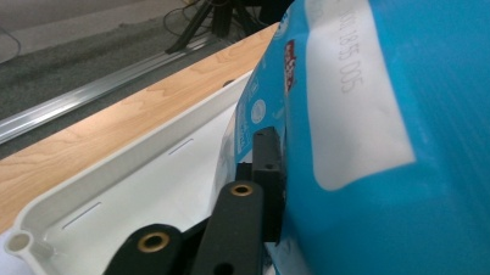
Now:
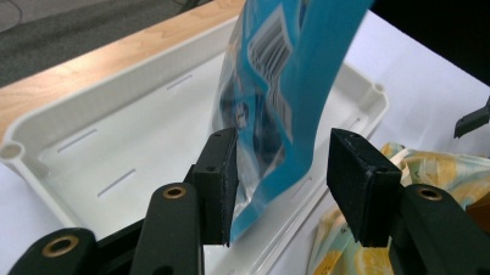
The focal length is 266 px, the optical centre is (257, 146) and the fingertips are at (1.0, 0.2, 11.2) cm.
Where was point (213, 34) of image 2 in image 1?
[213, 99]
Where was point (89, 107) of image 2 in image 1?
[95, 182]
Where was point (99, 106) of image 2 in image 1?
[104, 179]
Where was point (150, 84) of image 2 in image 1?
[153, 152]
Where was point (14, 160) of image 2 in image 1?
[22, 251]
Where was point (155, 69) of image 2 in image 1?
[158, 139]
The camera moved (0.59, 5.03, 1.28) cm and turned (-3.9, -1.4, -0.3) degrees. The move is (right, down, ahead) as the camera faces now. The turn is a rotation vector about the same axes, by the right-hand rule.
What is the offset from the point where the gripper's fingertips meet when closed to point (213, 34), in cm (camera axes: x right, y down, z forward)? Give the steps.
In image 1: (213, 99)
Lens distortion: small
Corrected for the turn = (213, 99) rotated by (3.9, 1.4, 0.3) degrees = (219, 80)
Disparity in y = 80 - 34 = 46 px
Pixels from centre = 80 - 146 = -66 px
Depth = (focal length × move down - pixels from centre × move ahead) / disparity = (266 × 5.03 - (-66) × 1.28) / 46 = (1337.98 - (-84.48)) / 46 = 1422.46 / 46 = 30.9 cm
Right of the camera = (x - centre x) × depth / focal length = (213 - 257) × 30.9 / 266 = -5.1 cm
Down from the camera = (y - centre y) × depth / focal length = (34 - 146) × 30.9 / 266 = -13.0 cm
From the fingertips = (right, down, depth) - fingertips = (-5.1, -13.0, 30.9) - (1.0, 0.2, 11.2) = (-6.1, -13.2, 19.7) cm
Is that point where the fingertips would close? no
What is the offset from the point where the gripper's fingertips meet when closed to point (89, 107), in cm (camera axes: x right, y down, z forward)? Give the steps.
In image 1: (95, 182)
Lens distortion: small
Corrected for the turn = (95, 182) rotated by (3.9, 1.4, 0.3) degrees = (105, 163)
Disparity in y = 163 - 107 = 56 px
Pixels from centre = 163 - 146 = 17 px
Depth = (focal length × move down - pixels from centre × move ahead) / disparity = (266 × 5.03 - 17 × 1.28) / 56 = (1337.98 - 21.76) / 56 = 1316.22 / 56 = 23.5 cm
Right of the camera = (x - centre x) × depth / focal length = (89 - 257) × 23.5 / 266 = -14.8 cm
Down from the camera = (y - centre y) × depth / focal length = (107 - 146) × 23.5 / 266 = -3.4 cm
From the fingertips = (right, down, depth) - fingertips = (-14.8, -3.4, 23.5) - (1.0, 0.2, 11.2) = (-15.8, -3.6, 12.3) cm
Is that point where the fingertips would close? no
